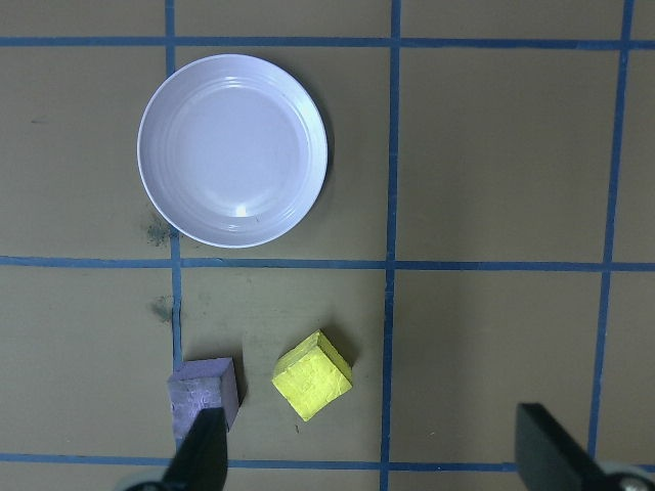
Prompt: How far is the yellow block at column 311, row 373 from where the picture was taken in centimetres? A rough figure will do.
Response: Estimated at 48 cm.

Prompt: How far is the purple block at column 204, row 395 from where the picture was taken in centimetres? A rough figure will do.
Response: Estimated at 49 cm.

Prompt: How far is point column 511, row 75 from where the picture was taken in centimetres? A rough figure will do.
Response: Estimated at 51 cm.

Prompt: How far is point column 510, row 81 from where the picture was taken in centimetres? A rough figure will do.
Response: Estimated at 51 cm.

